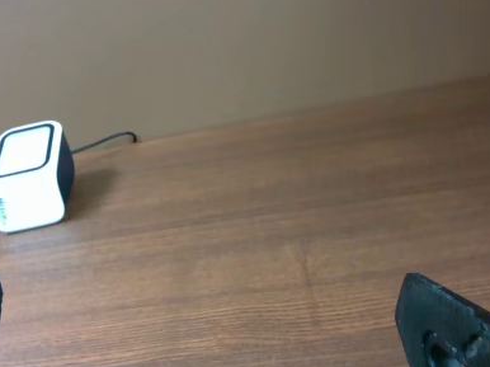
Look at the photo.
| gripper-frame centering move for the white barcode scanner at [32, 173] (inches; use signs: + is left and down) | (7.5, 6.1) |
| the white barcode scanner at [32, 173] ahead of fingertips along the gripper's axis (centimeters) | 33.4 |
